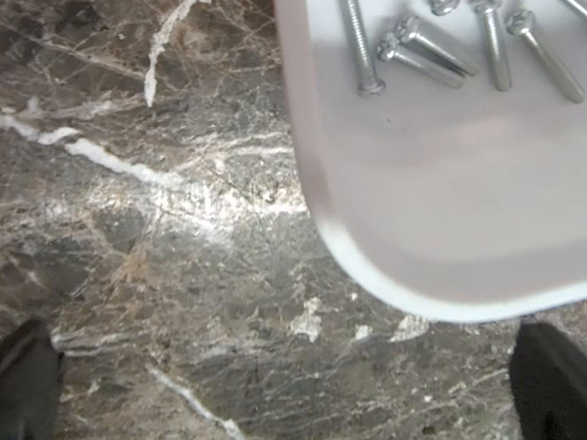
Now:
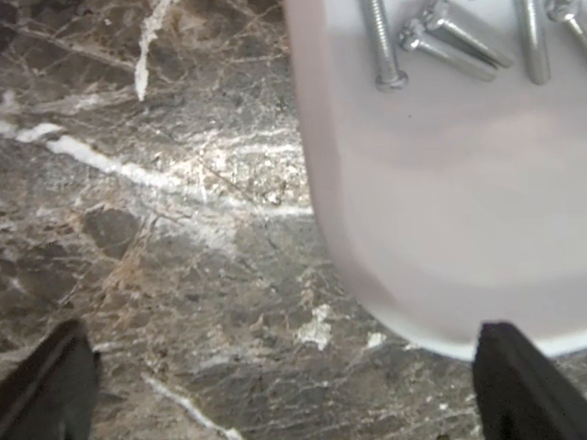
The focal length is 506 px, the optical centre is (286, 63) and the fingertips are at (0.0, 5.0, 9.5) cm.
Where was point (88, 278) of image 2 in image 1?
[98, 272]
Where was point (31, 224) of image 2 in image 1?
[49, 220]
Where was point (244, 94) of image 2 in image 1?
[241, 100]
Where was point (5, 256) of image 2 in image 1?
[24, 250]
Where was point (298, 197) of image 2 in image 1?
[290, 195]
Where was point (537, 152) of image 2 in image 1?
[501, 150]
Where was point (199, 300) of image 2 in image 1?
[199, 293]
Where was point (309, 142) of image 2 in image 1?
[299, 141]
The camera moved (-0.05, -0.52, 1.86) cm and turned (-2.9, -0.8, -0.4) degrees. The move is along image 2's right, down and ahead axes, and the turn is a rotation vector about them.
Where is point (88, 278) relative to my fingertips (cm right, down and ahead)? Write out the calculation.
Match in image 1: (98, 272)
Lens distortion: small
Without the rotation = (98, 272) rotated by (2.9, 0.8, 0.4) degrees = (108, 240)
Shift in y = 240 - 278 = -38 px
Pixels from centre = 240 - 63 = 177 px
Depth = (focal length × move down - pixels from centre × move ahead) / shift = (506 × (-0.52) - 177 × 1.86) / (-38) = (-263.12 - 329.22) / (-38) = -592.34 / (-38) = 15.6 cm
Right of the camera ≈ -6.1 cm
Down from the camera ≈ 6.2 cm
Offset = (right, down, depth) - fingertips = (-6.1, 6.2, 15.6) - (0.0, 5.0, 9.5) = (-6.1, 1.2, 6.1) cm
Between the fingers? no
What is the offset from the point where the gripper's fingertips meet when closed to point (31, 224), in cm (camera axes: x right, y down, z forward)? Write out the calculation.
Match in image 1: (49, 220)
Lens distortion: small
Without the rotation = (49, 220) rotated by (2.9, 0.8, 0.4) degrees = (60, 190)
Shift in y = 190 - 224 = -34 px
Pixels from centre = 190 - 63 = 127 px
Depth = (focal length × move down - pixels from centre × move ahead) / shift = (506 × (-0.52) - 127 × 1.86) / (-34) = (-263.12 - 236.22) / (-34) = -499.34 / (-34) = 14.7 cm
Right of the camera ≈ -7.4 cm
Down from the camera ≈ 4.4 cm
Offset = (right, down, depth) - fingertips = (-7.4, 4.4, 14.7) - (0.0, 5.0, 9.5) = (-7.4, -0.6, 5.2) cm
Between the fingers? no
